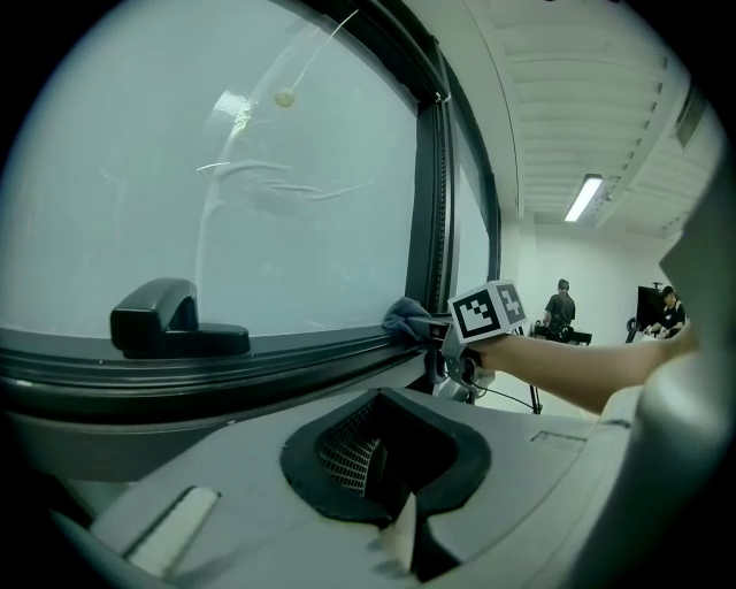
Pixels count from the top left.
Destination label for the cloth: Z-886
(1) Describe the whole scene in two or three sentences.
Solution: A large window with a dark frame and a black handle fills the left side, and an arm reaches in from the right holding a cloth against the frame. A cube with black-and-white square markers sits near the hand. Behind it is a white room with a lit ceiling lamp and two people in dark clothes.
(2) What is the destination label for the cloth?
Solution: The destination label for the cloth is Z-886.
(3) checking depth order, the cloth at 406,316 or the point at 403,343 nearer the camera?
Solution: the point at 403,343
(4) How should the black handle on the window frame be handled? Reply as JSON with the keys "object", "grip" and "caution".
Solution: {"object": "black window handle", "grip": "close around the raised lever part", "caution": "move it gently and do not force it or knock the glass"}
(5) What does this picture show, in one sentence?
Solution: A fisheye view shows a bare arm reaching in beside a dark-framed window, with a patterned marker cube near the hand and a blue-grey cloth at the frame.
